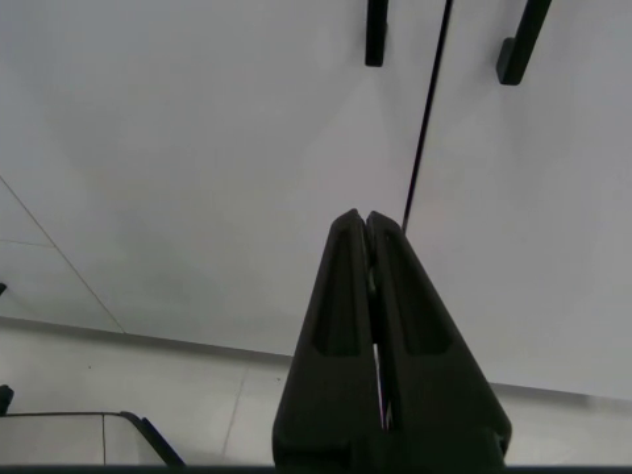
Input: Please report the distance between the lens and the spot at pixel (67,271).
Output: 52.4cm.
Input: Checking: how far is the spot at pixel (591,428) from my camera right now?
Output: 67.1cm.
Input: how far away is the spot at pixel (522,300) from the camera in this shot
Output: 42.6cm.
